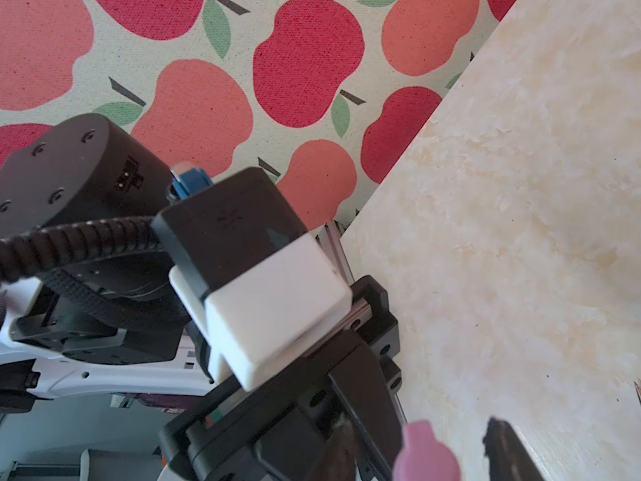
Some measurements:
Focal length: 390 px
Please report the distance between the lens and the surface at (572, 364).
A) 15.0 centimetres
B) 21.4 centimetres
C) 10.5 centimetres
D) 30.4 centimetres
D)
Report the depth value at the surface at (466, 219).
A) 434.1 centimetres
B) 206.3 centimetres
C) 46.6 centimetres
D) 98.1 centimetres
C)
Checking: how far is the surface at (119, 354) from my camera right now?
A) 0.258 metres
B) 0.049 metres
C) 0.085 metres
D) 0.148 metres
A)
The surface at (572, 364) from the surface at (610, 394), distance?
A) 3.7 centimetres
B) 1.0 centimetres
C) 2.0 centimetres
A)
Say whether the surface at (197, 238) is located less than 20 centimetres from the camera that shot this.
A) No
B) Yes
B)
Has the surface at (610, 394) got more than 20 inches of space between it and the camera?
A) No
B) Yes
A)
